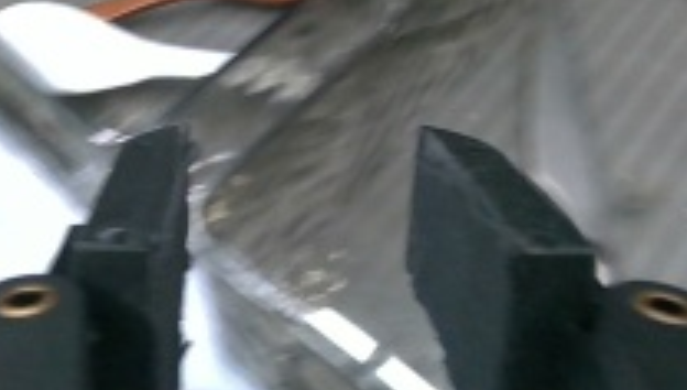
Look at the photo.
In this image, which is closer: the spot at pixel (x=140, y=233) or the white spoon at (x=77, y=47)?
It's the spot at pixel (x=140, y=233).
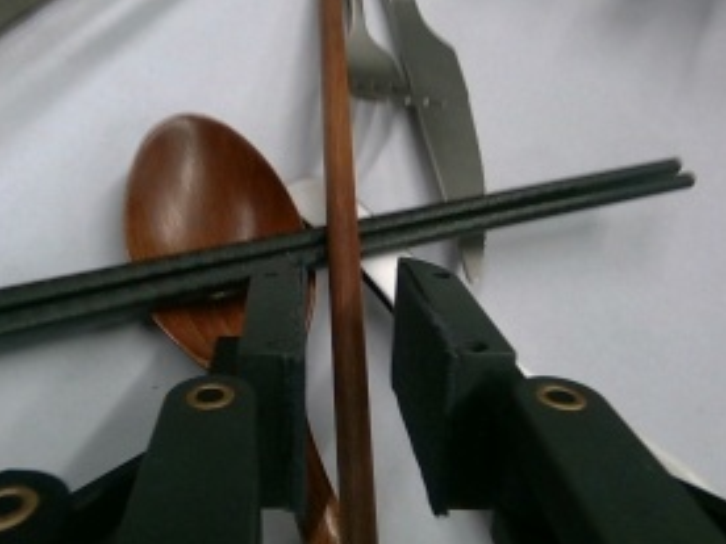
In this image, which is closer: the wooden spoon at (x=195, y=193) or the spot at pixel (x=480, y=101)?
It's the wooden spoon at (x=195, y=193).
